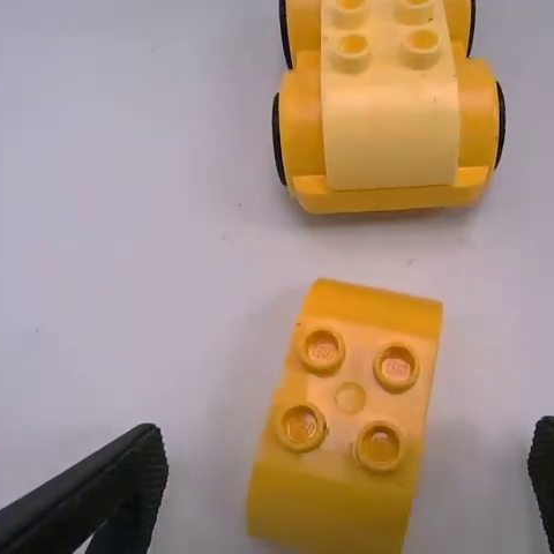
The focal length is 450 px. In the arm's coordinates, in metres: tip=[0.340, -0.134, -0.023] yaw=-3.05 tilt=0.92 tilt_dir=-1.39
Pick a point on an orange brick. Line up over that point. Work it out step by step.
Orange brick: pixel (347, 397)
Spot straight below the gripper: (348, 444)
Offset right in the picture ≈ 0.001 m
Offset up in the picture ≈ 0.009 m
Picture right, in the arm's axes = (cos(yaw), sin(yaw)) = (cos(-3.05), sin(-3.05)) = (-0.996, -0.091)
Picture up, in the arm's axes = (-sin(yaw), cos(yaw)) = (0.091, -0.996)
Move = offset right × picture right + offset up × picture up = 0.001 × (-0.996, -0.091) + 0.009 × (0.091, -0.996) = (0.000, -0.009) m
New position = tip + move = (0.340, -0.134) + (0.000, -0.009) = (0.340, -0.143) m
Length of the move = √(0.000² + (-0.009)²) = 0.009 m
Already lined up (within 0.02 m)? 0.009 < 0.02, so yes
